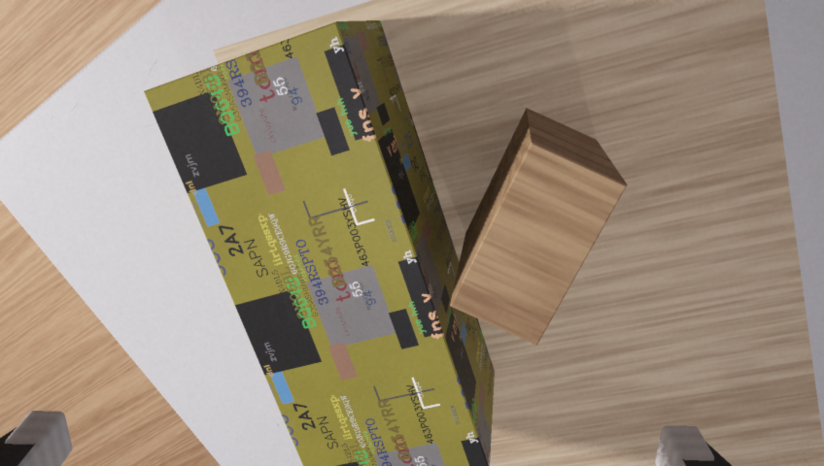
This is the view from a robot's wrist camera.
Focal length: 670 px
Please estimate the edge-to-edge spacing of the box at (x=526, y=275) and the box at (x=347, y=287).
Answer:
About 10 mm.
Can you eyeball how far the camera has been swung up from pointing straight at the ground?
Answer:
About 20 degrees.
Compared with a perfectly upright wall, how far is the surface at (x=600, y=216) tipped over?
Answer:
About 90 degrees.
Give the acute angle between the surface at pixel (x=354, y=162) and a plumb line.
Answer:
About 90 degrees.
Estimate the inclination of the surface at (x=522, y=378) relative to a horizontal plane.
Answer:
About 0 degrees.
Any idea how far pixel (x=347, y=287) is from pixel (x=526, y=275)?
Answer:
About 94 mm.
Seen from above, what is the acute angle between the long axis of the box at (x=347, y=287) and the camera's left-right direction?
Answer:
About 72 degrees.
